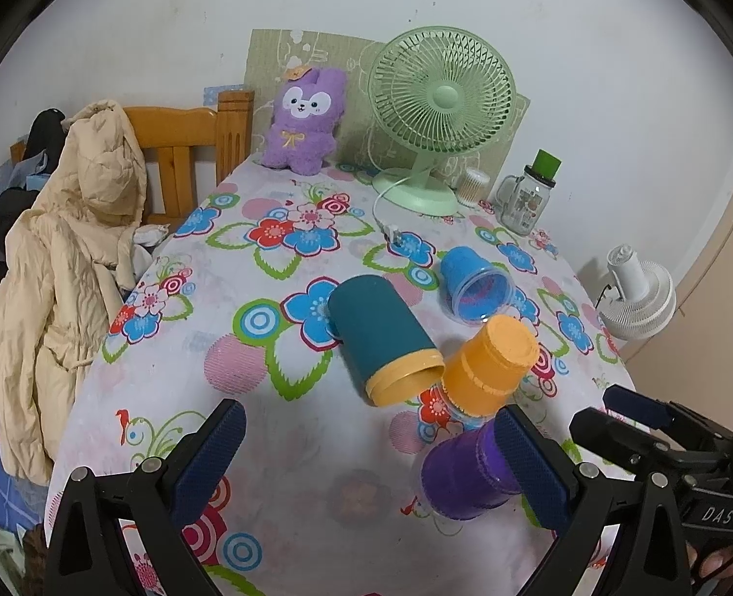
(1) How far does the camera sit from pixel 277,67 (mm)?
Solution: Roughly 458 mm
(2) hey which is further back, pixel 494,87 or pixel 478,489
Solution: Pixel 494,87
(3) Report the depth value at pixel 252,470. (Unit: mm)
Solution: Roughly 177 mm
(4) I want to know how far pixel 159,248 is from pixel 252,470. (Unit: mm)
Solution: Roughly 573 mm
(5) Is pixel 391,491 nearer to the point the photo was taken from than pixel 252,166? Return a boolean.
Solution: True
